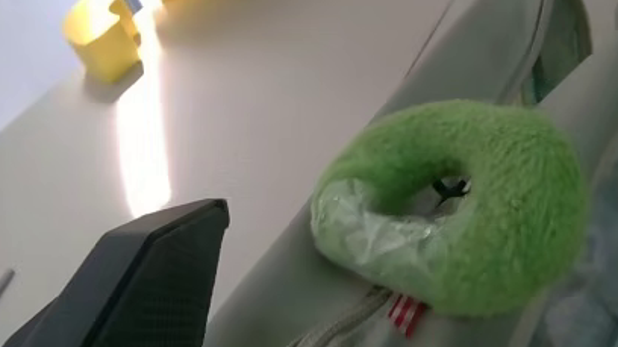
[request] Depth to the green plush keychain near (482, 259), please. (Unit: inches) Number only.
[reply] 4.4
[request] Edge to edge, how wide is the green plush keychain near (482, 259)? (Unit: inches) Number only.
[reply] 2.3
